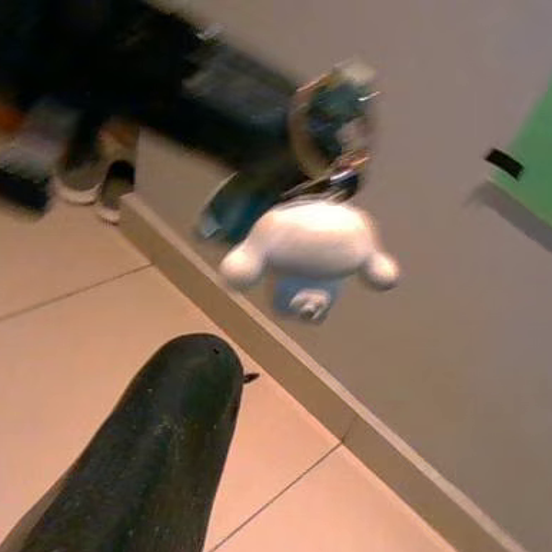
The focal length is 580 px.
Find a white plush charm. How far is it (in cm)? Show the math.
Pixel: (325, 242)
Opposite edges: (309, 200), (309, 279)
Apparent size = 279 - 200 = 79 px
Actual size: about 2.3 cm
Distance from the camera = focal length * actual size / apparent size = 580 * 2.3 / 79 = 16.9 cm
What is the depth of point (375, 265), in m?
0.182
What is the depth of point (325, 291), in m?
0.179
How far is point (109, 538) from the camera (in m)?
0.057
